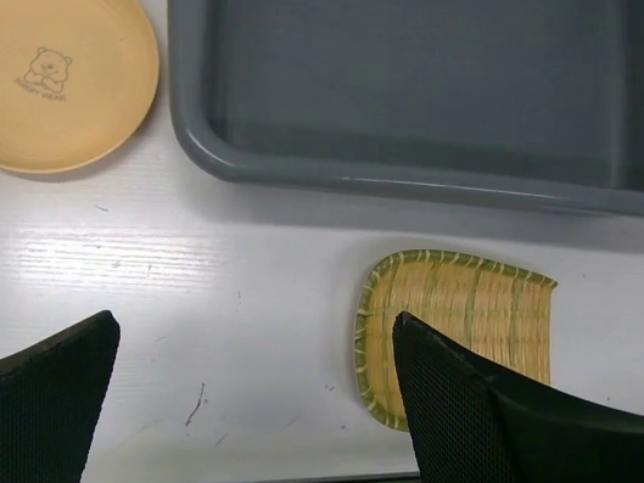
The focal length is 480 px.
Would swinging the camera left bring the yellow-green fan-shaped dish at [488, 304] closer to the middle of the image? no
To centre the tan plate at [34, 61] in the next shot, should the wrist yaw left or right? left
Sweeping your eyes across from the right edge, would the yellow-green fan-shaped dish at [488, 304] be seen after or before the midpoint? before
